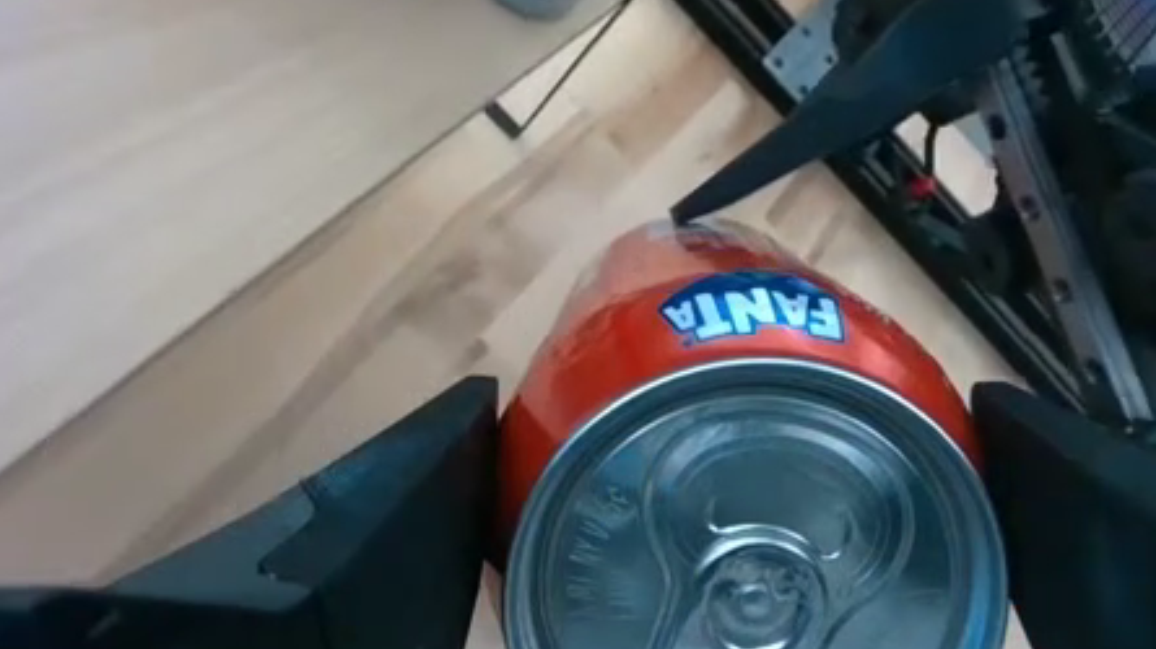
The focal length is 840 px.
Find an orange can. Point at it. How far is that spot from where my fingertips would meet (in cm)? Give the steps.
Where the fingertips would meet: pixel (737, 417), depth ≈ 11.0 cm
Orange can: pixel (746, 523), depth ≈ 8.9 cm
Ahead = object depth - fingertip depth = 8.9 - 11.0 = -2.1 cm
Right of the fingertips ≈ -0.1 cm
Down from the fingertips ≈ 0.8 cm
Total distance = sqrt(ahead^2 + right^2 + down^2) = sqrt((-2.1)^2 + (-0.1)^2 + 0.8^2) = 2.2 cm
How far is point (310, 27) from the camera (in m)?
0.311
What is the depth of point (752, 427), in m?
0.088
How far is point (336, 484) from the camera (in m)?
0.074
